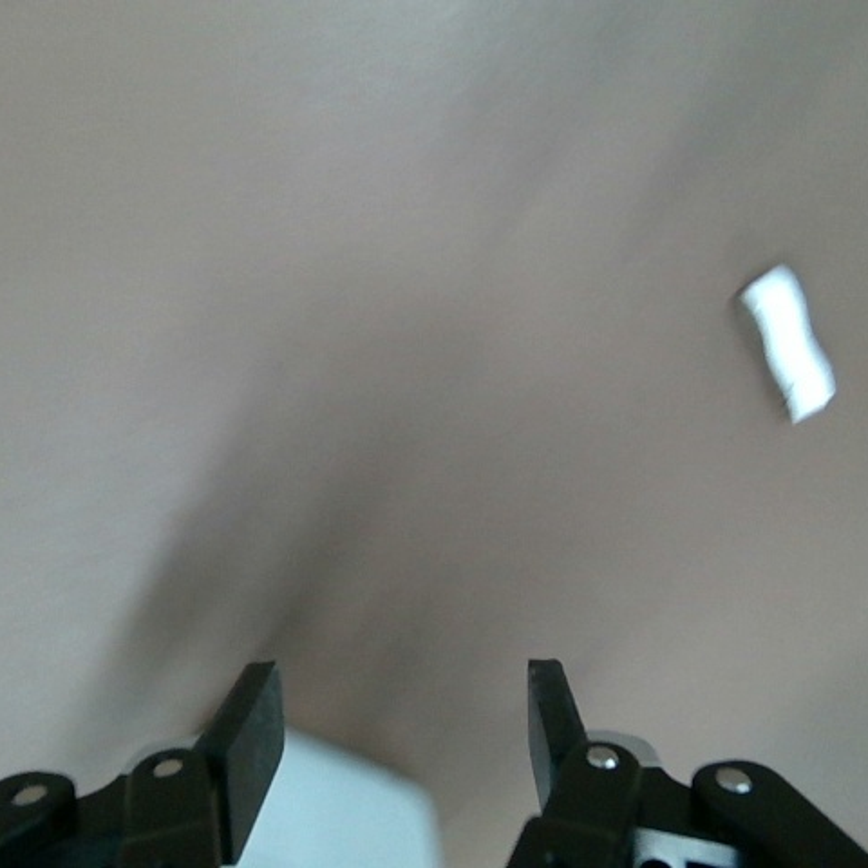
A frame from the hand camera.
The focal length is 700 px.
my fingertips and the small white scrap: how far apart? The fingertips are 25.8 centimeters from the small white scrap.
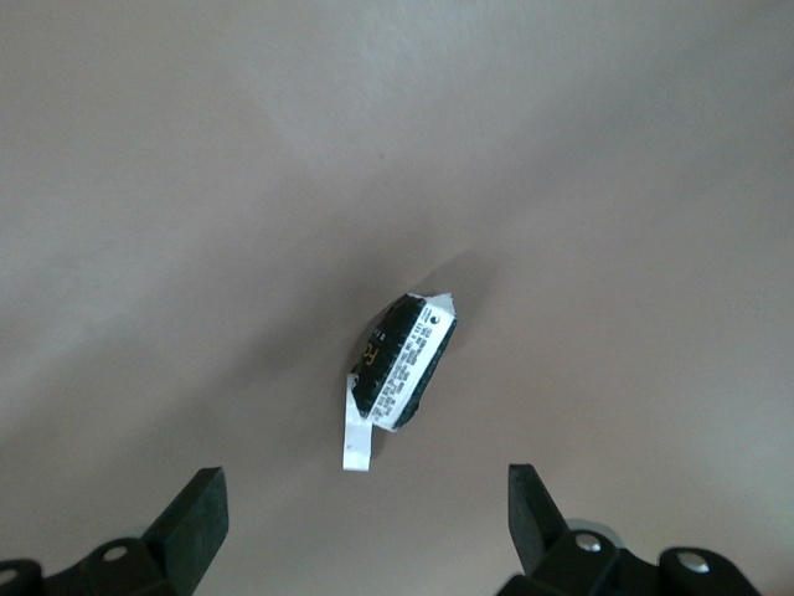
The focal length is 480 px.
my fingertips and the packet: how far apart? The fingertips are 11.4 centimeters from the packet.
